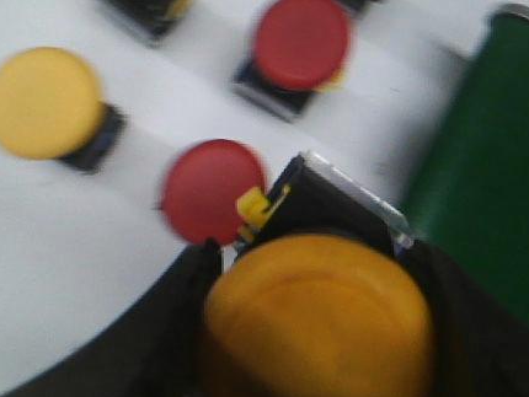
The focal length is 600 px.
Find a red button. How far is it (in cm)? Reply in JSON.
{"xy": [302, 41], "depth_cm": 22.2}
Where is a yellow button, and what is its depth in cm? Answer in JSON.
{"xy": [44, 108], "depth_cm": 20.2}
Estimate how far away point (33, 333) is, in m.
0.26
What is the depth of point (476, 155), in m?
0.24
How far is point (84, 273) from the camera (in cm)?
26.7
